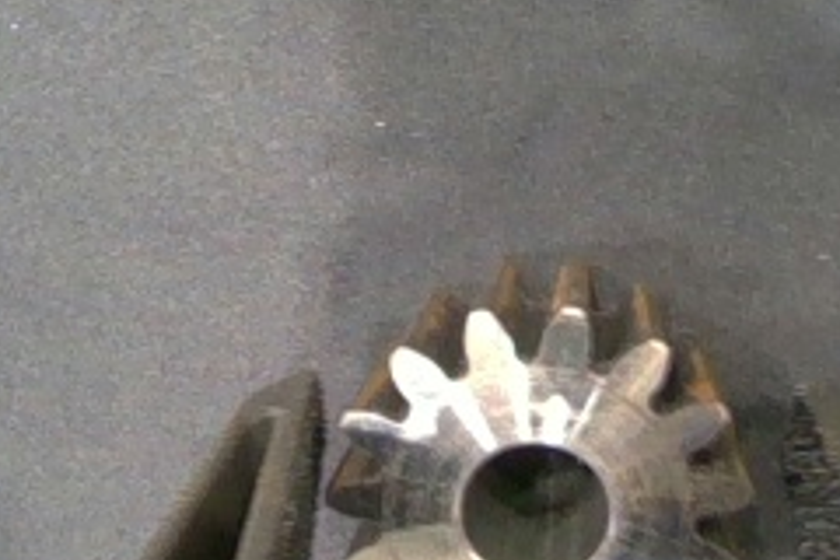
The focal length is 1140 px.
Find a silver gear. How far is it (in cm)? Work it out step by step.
Location: (540, 544)
Endpoints: (385, 506), (738, 497)
Size in pixels = √((738 - 385)² + (506 - 497)²) = 353 px
Physical size ≈ 3.6 cm
Distance from the camera = focal length · physical size / size in pixels = 1140 · 3.6 / 353 = 11.6 cm
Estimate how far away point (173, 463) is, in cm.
14.6
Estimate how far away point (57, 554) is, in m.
0.15
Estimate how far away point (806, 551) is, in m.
0.12
